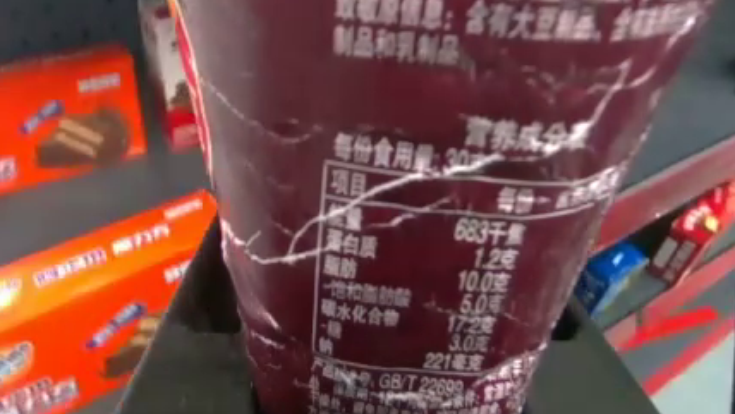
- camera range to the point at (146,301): 33.5 centimetres.
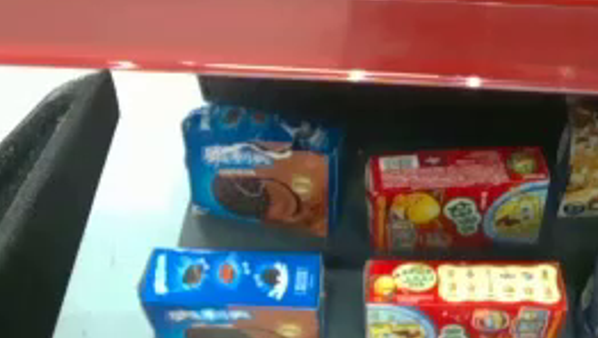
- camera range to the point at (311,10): 29.7 centimetres.
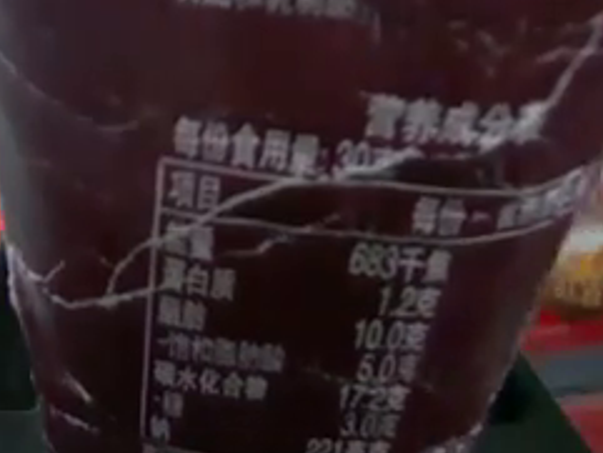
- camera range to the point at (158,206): 5.6 centimetres.
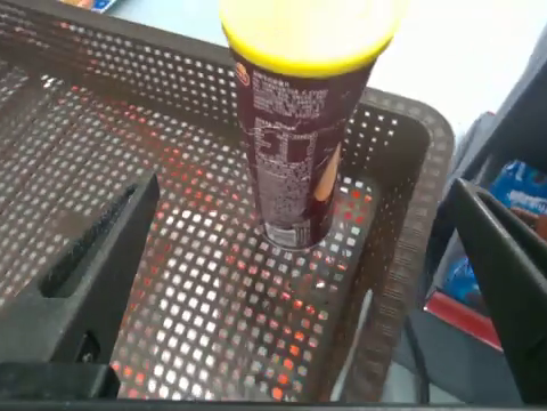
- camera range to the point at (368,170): 33.9 centimetres.
